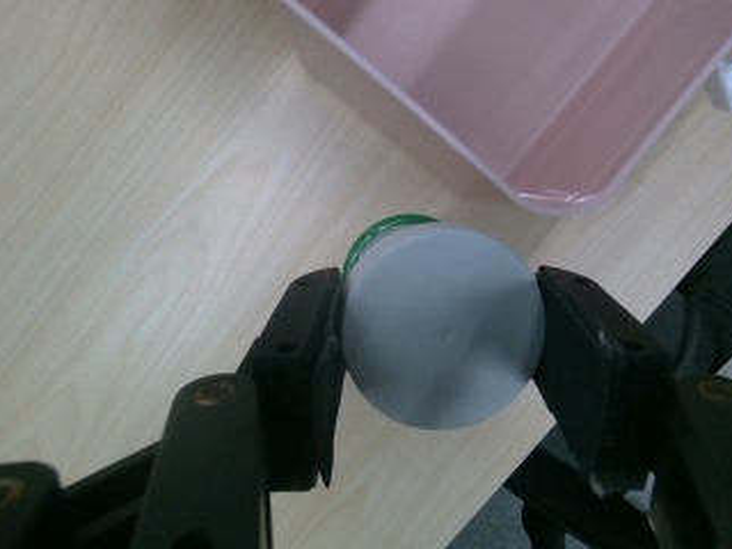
I'm trying to figure out if the box @ x=547, y=78 or the spot at x=218, y=387 is closer to the camera. Which?

The spot at x=218, y=387

How far off is the box @ x=547, y=78 from the spot at x=218, y=387, in cm?

27.6 centimetres

Can you tell me whether the spot at x=12, y=147 or the grey lid @ x=440, y=323 is closer to the camera?

The grey lid @ x=440, y=323

Tell me how far into the scene the spot at x=467, y=24 sits, measured from the camera. I need it in cm.

27.5 centimetres

